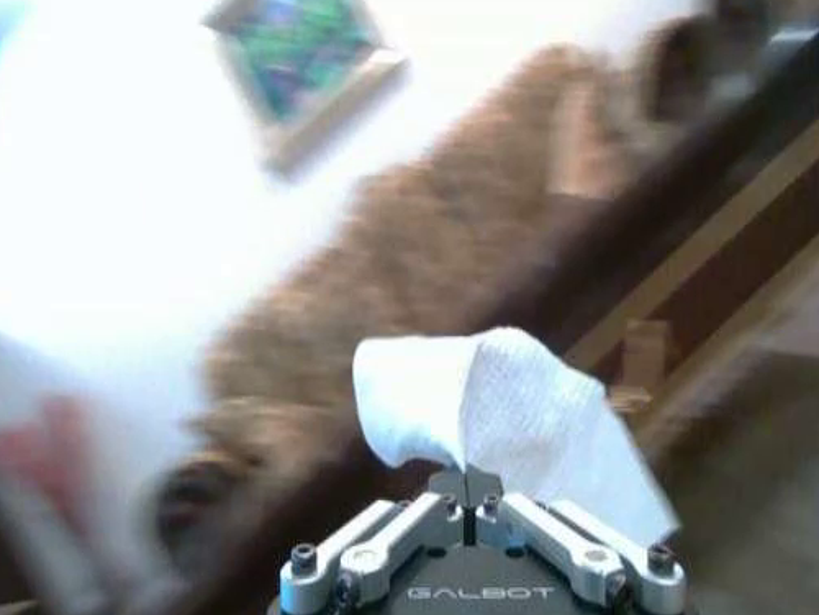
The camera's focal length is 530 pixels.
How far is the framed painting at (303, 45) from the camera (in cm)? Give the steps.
Physical size ≈ 70.0 cm
Opposite edges: (238, 84), (367, 9)
Size in the image = √((367 − 238)² + (84 − 9)²) = 149 px
Depth = focal length × physical size / size in the image = 530 × 70.0 / 149 = 249.0 cm
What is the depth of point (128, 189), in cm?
262.0
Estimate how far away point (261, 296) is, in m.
2.648
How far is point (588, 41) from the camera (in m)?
2.707
